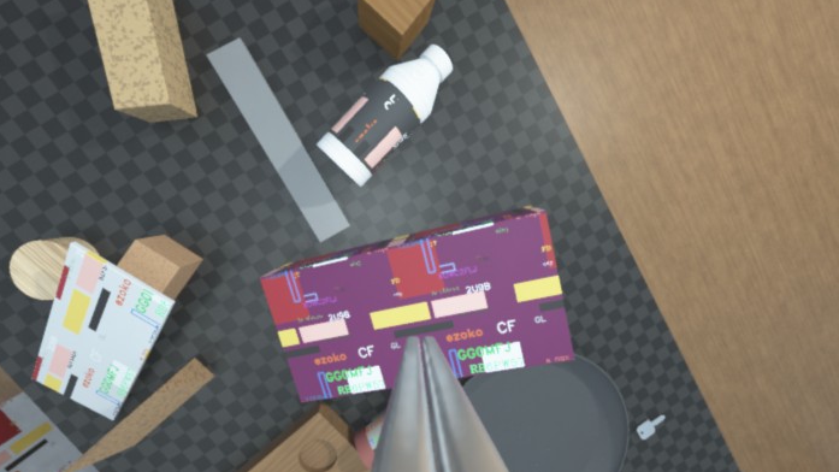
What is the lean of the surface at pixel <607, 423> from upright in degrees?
65
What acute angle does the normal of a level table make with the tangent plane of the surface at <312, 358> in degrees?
76
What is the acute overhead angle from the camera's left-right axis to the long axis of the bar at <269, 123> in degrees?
61
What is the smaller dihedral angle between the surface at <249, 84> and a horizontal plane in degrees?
0
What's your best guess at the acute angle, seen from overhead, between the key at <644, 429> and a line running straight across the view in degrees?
32
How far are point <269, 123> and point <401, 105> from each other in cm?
13.1
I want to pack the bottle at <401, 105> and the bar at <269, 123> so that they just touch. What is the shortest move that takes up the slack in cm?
1.5
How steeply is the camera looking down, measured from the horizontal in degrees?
79
